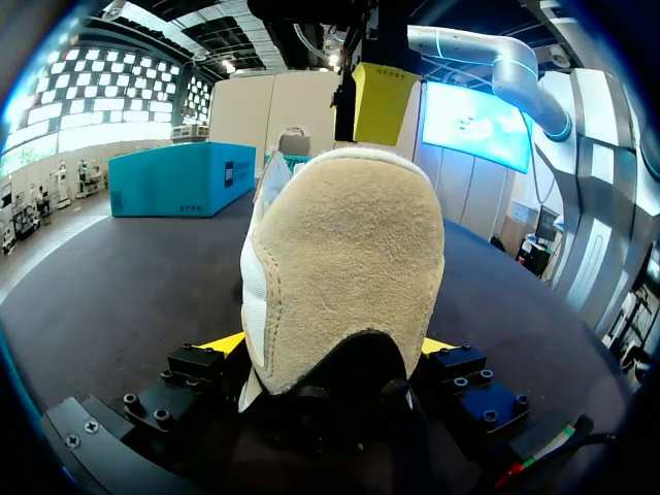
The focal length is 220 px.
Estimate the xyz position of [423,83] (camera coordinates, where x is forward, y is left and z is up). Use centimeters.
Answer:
(157.3, -97.5, 174.2)

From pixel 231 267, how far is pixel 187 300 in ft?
0.224

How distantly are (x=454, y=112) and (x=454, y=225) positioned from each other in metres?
1.650

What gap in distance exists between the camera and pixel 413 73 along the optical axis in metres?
0.062

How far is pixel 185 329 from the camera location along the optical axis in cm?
13.0

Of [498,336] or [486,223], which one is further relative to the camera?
[486,223]

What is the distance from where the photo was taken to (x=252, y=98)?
1.932 meters

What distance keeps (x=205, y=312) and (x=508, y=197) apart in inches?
128.92

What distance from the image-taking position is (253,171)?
635 millimetres

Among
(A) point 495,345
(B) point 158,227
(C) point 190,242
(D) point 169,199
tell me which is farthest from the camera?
(D) point 169,199

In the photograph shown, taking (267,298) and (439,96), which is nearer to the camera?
(267,298)

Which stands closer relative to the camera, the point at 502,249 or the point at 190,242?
the point at 190,242

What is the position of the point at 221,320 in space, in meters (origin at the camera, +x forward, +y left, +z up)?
(0.149, 0.083, -0.052)

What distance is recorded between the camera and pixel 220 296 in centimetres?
17.4

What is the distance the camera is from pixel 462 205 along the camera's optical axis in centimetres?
216.8

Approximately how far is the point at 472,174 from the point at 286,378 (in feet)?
8.967

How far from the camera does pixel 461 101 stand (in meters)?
1.324

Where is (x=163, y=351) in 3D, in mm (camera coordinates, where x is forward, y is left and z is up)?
(107, 113, -68)

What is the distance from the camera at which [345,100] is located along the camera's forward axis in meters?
0.155

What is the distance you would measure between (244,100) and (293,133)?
3.245 ft

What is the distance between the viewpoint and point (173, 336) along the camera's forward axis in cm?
12.1

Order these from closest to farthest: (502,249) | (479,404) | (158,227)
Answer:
(479,404) → (158,227) → (502,249)

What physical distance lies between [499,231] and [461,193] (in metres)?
0.933
